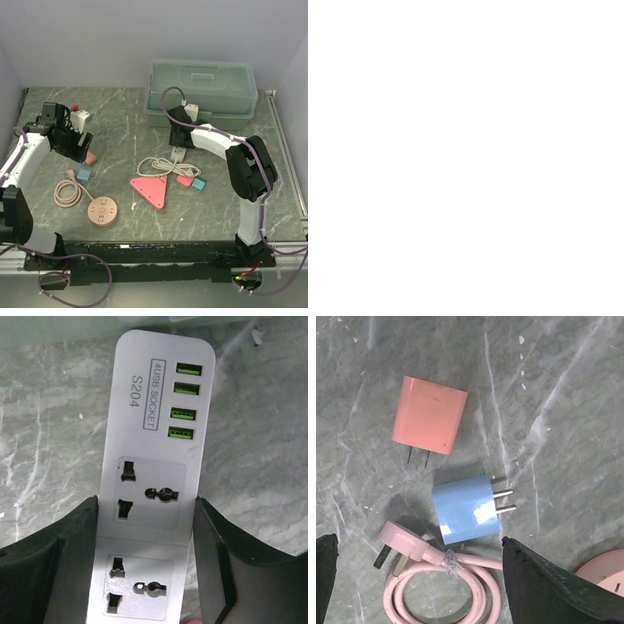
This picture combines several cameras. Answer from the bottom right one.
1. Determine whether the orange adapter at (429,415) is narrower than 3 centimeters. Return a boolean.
False
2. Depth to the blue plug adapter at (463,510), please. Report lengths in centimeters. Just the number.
23.3
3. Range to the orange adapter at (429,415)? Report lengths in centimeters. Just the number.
21.2
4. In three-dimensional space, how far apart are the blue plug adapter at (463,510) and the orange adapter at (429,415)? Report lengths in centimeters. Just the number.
6.8
